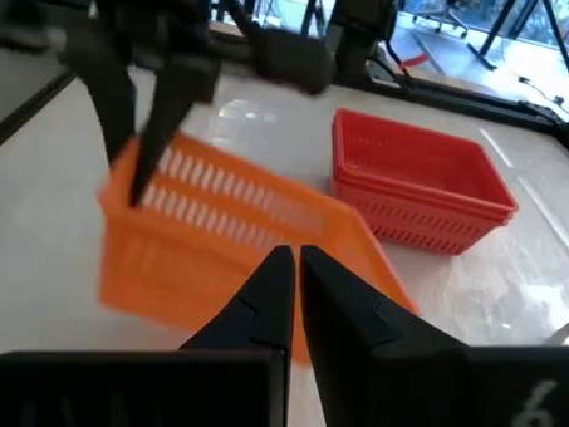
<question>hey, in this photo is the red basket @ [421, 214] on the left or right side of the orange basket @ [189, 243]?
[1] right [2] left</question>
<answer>1</answer>
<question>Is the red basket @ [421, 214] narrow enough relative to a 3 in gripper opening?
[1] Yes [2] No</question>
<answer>2</answer>
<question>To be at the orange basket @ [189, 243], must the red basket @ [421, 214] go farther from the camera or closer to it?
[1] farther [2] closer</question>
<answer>2</answer>
